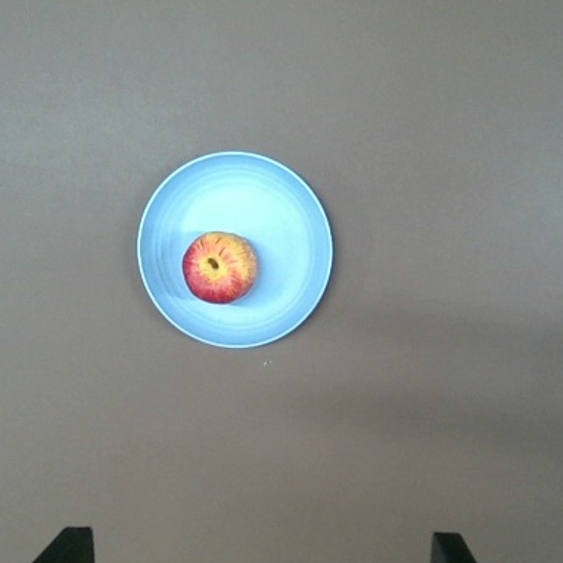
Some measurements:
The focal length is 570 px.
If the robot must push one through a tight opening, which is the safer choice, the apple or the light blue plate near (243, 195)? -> The apple
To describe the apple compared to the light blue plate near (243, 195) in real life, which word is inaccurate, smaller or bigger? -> Bigger
